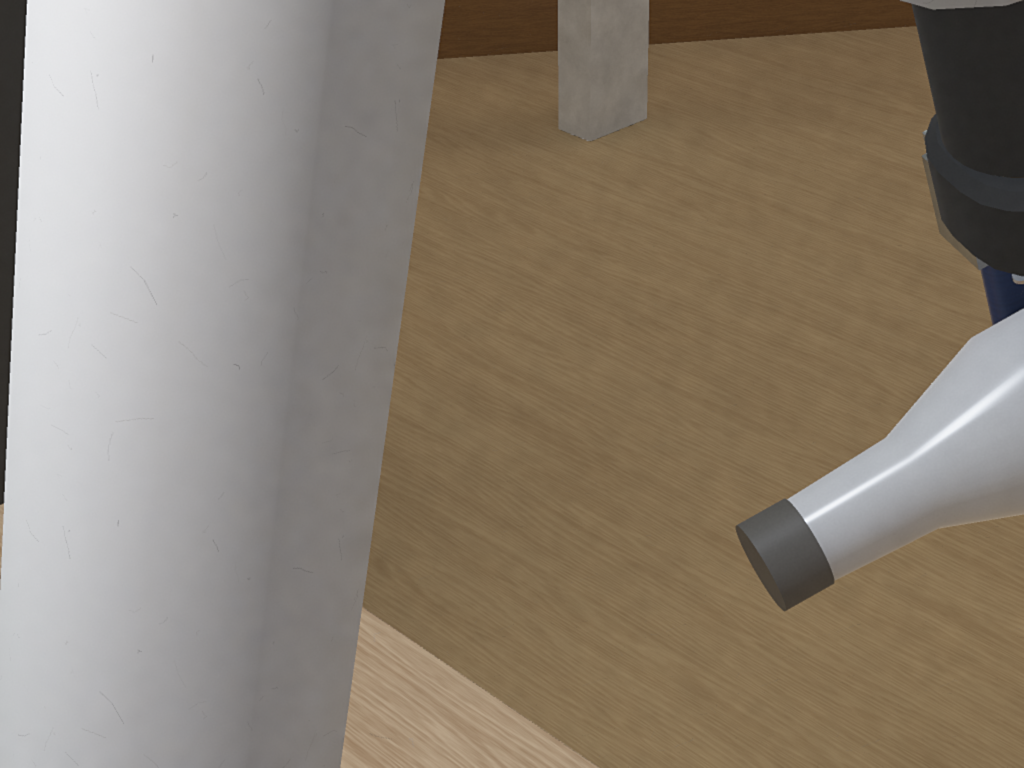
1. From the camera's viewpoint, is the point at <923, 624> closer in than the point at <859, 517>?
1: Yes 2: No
2
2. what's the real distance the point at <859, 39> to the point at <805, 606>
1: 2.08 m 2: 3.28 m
1
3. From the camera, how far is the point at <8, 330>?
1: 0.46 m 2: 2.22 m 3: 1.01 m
2
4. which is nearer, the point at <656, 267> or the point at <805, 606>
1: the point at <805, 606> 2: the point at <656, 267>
1
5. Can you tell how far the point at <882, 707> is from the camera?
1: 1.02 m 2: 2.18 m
2
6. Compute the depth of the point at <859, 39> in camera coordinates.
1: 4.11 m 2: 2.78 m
1
